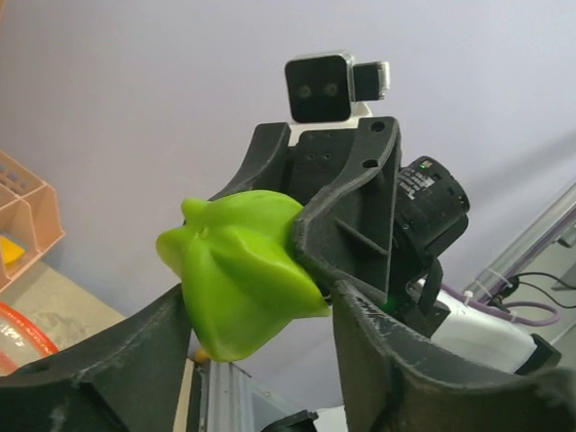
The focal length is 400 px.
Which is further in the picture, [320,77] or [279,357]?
[279,357]

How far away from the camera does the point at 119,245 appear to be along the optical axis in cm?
63.2

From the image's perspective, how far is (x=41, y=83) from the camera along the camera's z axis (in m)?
0.554

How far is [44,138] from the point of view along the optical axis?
0.573 m

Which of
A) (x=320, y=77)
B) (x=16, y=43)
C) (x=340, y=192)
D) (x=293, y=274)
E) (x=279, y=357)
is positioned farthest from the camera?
(x=279, y=357)

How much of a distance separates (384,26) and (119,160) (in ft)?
1.439

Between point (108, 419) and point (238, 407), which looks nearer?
point (108, 419)

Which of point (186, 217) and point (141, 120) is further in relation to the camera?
point (141, 120)

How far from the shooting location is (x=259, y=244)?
0.124 meters

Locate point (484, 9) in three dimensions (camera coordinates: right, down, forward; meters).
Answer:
(0.288, -0.303, 0.587)

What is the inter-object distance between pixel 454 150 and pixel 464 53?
0.145 metres

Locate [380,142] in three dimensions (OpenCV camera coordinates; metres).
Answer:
(0.048, -0.038, 0.208)

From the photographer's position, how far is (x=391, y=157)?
21.2 cm

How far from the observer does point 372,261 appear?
7.70 inches

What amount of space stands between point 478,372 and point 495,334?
0.402m

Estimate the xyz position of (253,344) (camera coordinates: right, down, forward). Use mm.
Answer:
(-12, 44, 136)

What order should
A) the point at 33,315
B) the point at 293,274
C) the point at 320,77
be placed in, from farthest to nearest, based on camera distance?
the point at 33,315, the point at 320,77, the point at 293,274

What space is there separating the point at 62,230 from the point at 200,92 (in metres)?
0.295

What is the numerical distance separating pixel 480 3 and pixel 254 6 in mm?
329

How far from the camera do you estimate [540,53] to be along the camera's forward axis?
2.025 feet

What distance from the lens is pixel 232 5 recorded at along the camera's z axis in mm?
557

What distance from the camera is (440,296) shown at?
0.374 metres

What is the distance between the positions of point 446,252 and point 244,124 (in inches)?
16.10
